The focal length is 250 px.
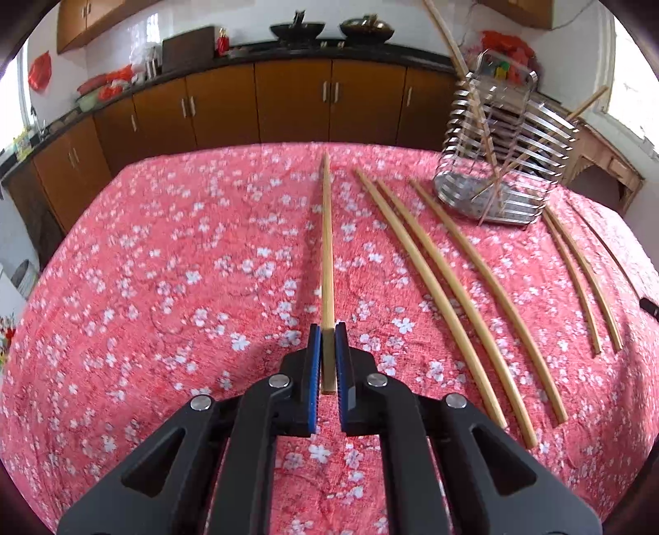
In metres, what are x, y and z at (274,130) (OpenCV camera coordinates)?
(-0.286, -0.727, 1.184)

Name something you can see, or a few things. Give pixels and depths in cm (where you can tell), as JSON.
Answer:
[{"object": "red floral cloth", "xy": [165, 268], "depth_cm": 16.4}, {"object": "pale bamboo chopstick", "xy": [327, 255], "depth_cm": 16.0}, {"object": "slatted steel utensil holder", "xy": [500, 165]}]

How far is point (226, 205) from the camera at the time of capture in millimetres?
216

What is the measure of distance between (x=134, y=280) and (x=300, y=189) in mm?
169

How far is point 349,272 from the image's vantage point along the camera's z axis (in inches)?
6.62

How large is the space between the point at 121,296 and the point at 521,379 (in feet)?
0.932

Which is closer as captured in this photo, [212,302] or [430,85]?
[212,302]

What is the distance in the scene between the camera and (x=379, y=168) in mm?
271

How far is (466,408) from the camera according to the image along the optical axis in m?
0.060

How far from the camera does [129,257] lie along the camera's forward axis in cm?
16.9

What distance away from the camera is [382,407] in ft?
0.221

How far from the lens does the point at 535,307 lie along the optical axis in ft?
0.495

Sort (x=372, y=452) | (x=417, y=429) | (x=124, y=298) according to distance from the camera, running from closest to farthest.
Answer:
(x=417, y=429), (x=372, y=452), (x=124, y=298)

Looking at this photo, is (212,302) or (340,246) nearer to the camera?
(212,302)

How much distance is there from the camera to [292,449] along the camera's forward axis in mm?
96

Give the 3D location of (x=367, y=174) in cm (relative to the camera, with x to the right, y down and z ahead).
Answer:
(4.1, -10.0, 25.8)

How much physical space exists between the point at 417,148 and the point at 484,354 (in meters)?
1.447

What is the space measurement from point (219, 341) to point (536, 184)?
0.496 m
